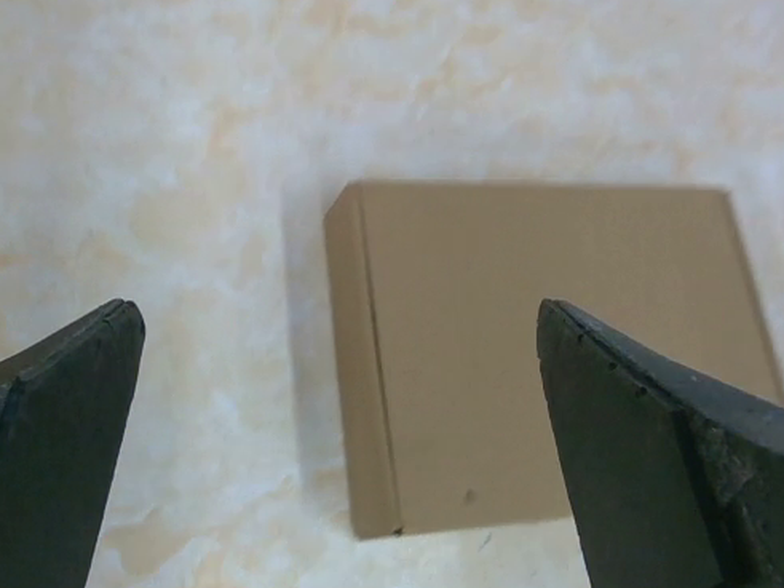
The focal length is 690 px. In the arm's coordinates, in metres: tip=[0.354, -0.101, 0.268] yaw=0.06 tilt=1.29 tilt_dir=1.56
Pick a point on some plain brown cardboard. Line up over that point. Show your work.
Plain brown cardboard: pixel (451, 253)
Spot straight below the gripper: (223, 445)
Gap right in the image ≈ 0.111 m
Gap up in the image ≈ 0.099 m
Image right, in the arm's axes = (cos(yaw), sin(yaw)) = (cos(0.06), sin(0.06)) = (0.998, 0.060)
Image up, in the arm's axes = (-sin(yaw), cos(yaw)) = (-0.060, 0.998)
Move = gap right × image right + gap up × image up = 0.111 × (0.998, 0.060) + 0.099 × (-0.060, 0.998) = (0.105, 0.105) m
Goal = tip + move = (0.354, -0.101) + (0.105, 0.105) = (0.459, 0.004) m
Distance to move = √(0.105² + 0.105²) = 0.148 m
Lined up to begin with (within 0.02 m)? 0.148 ≥ 0.02, so no
